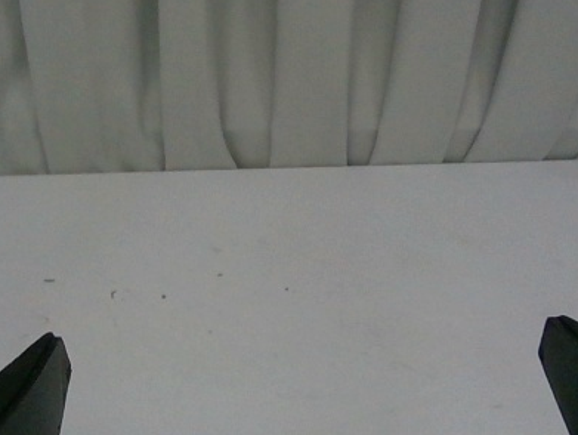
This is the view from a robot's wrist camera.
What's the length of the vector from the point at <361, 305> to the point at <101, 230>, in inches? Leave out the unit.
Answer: 10.9
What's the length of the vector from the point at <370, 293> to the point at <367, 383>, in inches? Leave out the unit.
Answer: 4.1
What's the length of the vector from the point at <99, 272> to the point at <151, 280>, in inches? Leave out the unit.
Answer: 2.0
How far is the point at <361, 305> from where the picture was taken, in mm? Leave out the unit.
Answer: 515
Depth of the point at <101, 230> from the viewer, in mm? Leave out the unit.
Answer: 597
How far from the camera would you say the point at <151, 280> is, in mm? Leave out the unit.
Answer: 528
